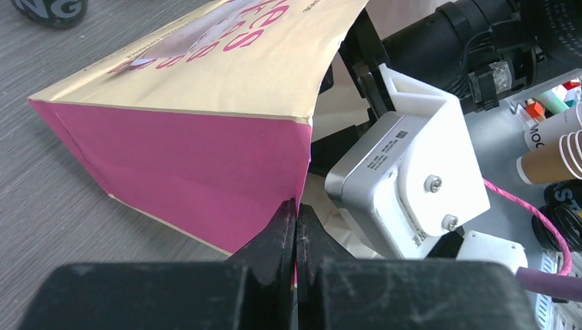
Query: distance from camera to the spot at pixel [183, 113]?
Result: 14.5 centimeters
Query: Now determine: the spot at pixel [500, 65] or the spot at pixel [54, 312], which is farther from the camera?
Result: the spot at pixel [500, 65]
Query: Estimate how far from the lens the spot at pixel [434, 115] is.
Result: 10.6 centimeters
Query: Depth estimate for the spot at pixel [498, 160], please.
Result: 66.4 centimeters
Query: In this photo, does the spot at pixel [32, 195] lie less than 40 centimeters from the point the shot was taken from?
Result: yes
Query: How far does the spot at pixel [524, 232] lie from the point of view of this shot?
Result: 62.7 centimeters
